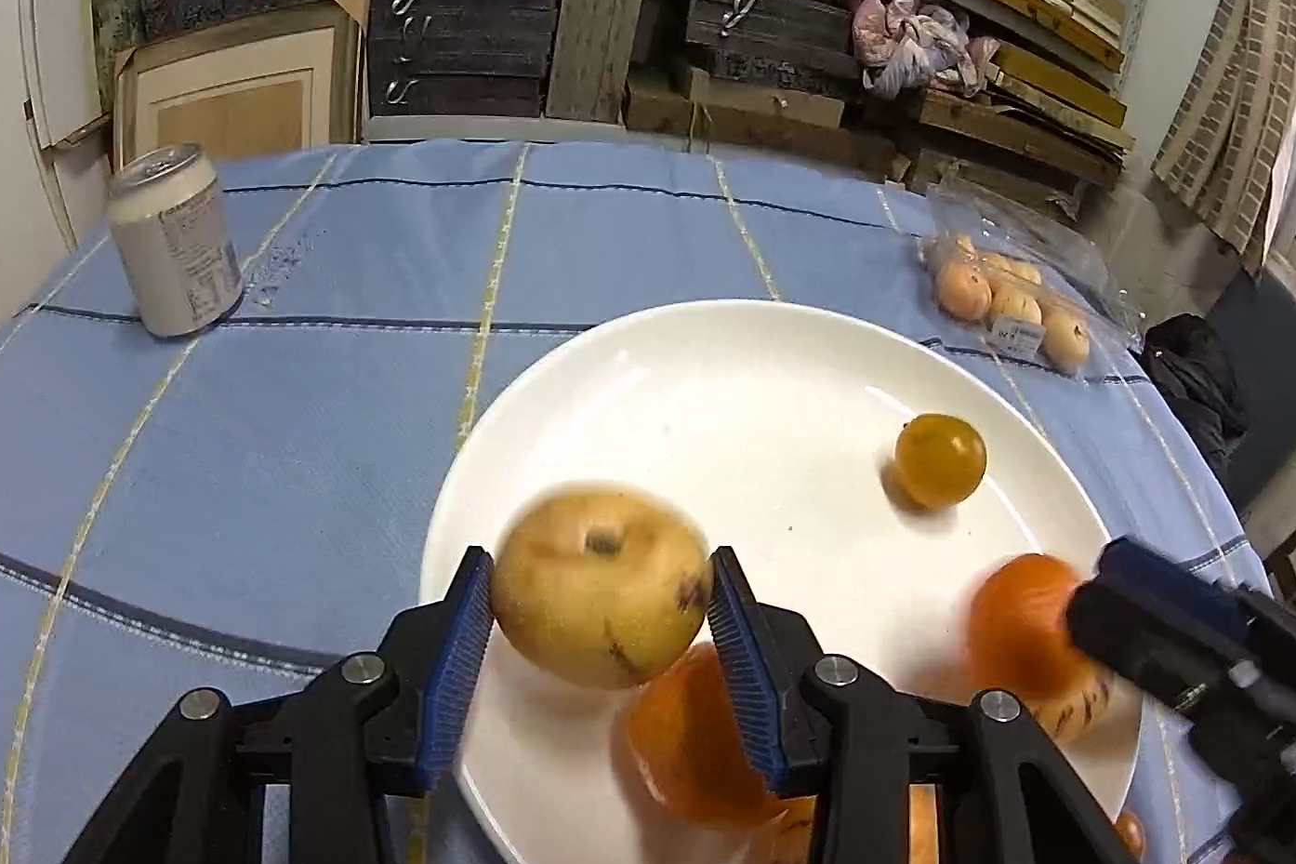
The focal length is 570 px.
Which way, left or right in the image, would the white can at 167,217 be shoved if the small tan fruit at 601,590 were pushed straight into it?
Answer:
Left
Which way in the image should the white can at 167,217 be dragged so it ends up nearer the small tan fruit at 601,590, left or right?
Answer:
Right
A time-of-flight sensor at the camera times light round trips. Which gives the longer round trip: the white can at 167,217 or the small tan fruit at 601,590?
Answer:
The white can
